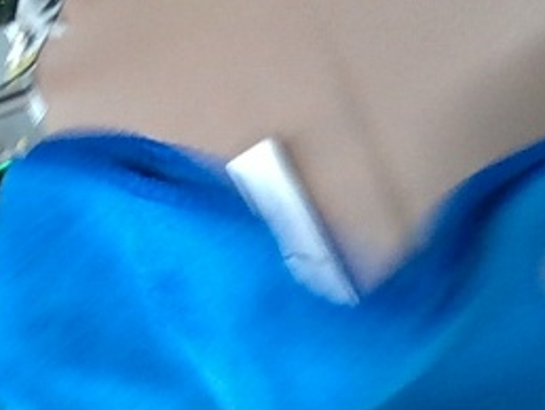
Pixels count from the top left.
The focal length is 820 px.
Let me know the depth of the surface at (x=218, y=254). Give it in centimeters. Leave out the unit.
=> 24.0
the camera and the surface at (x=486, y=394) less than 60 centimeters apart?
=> yes
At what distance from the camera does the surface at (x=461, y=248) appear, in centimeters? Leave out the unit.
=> 26.3
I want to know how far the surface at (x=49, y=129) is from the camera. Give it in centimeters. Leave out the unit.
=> 136.9
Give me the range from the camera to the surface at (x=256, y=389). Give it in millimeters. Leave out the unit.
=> 233
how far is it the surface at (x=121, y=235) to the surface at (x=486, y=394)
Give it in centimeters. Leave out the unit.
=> 11.8
